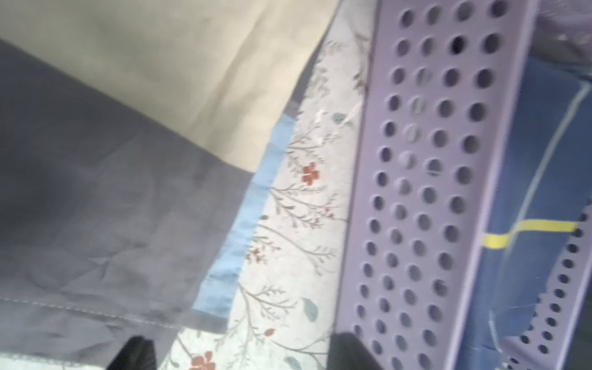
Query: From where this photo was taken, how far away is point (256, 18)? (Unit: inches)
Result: 6.0
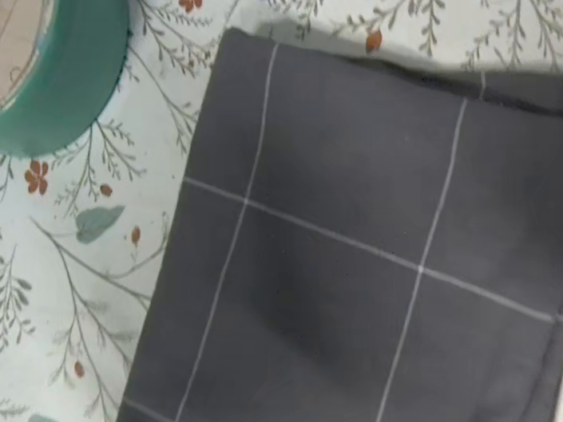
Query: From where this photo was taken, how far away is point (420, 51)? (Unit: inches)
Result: 9.3
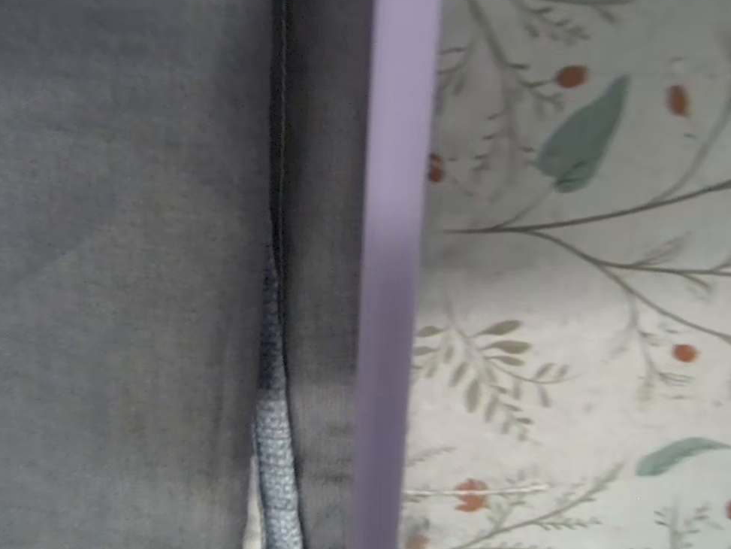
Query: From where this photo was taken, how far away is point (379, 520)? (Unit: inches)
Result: 2.6
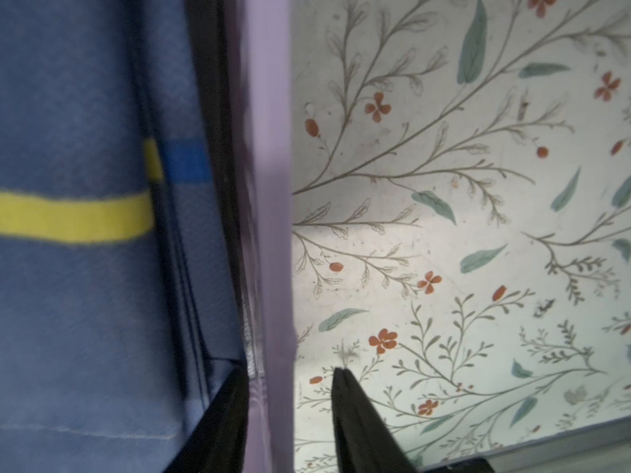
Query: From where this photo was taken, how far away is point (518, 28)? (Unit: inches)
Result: 5.3
